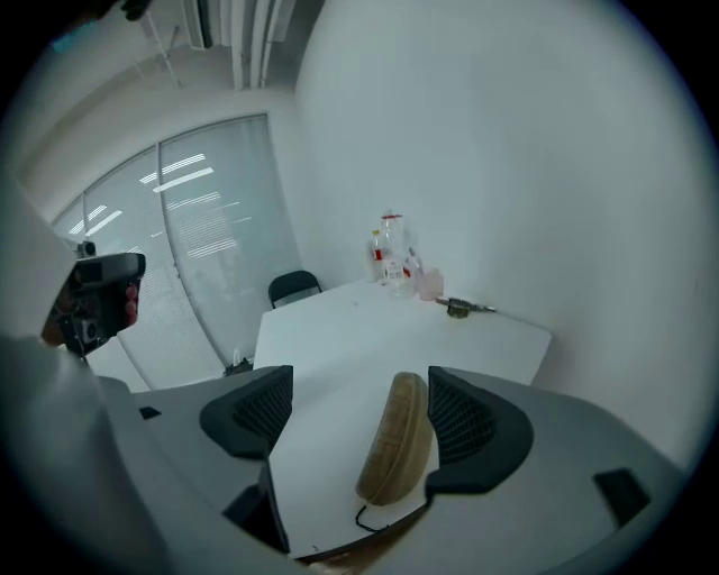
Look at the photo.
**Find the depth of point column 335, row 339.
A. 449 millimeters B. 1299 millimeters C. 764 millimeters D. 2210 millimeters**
A

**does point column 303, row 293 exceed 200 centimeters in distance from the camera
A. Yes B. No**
B

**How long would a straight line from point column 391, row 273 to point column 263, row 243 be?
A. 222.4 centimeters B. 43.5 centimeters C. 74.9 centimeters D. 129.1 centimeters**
D

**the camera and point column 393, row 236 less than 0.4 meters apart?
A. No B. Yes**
A

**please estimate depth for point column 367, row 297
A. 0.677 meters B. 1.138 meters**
A

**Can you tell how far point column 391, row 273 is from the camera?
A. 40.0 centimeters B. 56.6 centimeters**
B

